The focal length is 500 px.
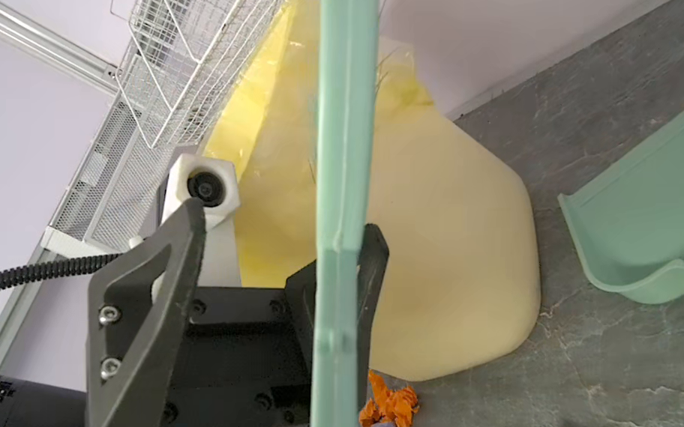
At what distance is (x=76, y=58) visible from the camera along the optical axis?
804 millimetres

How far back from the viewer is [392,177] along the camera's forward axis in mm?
354

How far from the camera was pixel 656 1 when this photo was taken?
446 millimetres

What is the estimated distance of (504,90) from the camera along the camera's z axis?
0.58 meters

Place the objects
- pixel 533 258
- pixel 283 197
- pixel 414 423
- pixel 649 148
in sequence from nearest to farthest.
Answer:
pixel 283 197
pixel 649 148
pixel 533 258
pixel 414 423

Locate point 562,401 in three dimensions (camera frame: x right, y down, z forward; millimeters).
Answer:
(157, 125, 367)

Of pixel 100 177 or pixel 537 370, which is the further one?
pixel 100 177

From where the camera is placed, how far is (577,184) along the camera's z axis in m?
0.43

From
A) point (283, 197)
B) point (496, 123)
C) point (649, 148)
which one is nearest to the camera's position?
point (283, 197)

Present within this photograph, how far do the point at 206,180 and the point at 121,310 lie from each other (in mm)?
103

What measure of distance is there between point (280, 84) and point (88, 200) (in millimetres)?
547

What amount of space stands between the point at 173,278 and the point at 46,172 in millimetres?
749

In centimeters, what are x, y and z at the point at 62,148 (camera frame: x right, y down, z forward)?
(-44.7, -9.8, 79.3)

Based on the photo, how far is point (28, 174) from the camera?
76.1 cm

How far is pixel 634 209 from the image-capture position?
37.8 centimetres

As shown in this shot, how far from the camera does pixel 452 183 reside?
393mm

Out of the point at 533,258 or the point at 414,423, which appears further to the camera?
the point at 414,423

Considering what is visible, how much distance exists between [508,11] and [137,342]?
503 millimetres

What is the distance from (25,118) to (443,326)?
2.386 feet

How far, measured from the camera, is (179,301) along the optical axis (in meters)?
0.15

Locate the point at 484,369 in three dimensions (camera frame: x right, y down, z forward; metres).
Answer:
(0.123, 0.126, 0.440)

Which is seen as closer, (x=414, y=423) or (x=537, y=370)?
(x=537, y=370)

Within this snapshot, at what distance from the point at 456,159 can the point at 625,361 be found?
176 mm
